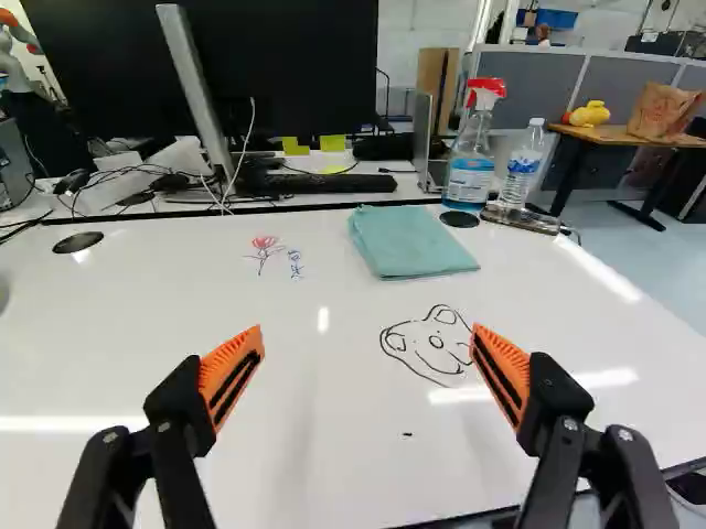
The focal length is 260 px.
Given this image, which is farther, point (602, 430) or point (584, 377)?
point (584, 377)

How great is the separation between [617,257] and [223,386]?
8.302 feet

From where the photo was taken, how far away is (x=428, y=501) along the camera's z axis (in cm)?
20.7

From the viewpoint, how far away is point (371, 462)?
9.01 inches

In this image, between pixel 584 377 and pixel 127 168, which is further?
pixel 127 168

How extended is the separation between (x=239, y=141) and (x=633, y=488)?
853 mm

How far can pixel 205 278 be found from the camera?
444mm

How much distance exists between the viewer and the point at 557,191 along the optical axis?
2143 millimetres

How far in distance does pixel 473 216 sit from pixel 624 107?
258.4cm

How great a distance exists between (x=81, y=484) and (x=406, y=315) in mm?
328

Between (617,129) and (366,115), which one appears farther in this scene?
(617,129)

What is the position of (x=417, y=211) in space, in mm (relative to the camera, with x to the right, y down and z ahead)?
(131, -150, 623)

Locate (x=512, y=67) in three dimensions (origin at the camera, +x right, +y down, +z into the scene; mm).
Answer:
(1035, -1425, 1785)

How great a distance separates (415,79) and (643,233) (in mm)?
4563

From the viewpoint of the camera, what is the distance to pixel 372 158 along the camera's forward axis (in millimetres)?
1007

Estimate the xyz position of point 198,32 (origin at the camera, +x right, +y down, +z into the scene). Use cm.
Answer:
(-33.7, -49.6, 52.5)

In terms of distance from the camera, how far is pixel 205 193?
686 millimetres

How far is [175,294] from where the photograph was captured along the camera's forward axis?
40.9cm

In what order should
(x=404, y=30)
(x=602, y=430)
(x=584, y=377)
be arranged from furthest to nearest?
(x=404, y=30), (x=584, y=377), (x=602, y=430)

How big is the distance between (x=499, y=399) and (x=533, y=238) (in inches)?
20.08

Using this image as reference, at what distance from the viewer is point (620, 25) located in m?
4.817

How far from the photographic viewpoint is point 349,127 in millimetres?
724

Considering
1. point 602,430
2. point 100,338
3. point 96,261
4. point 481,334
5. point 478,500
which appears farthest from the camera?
point 96,261
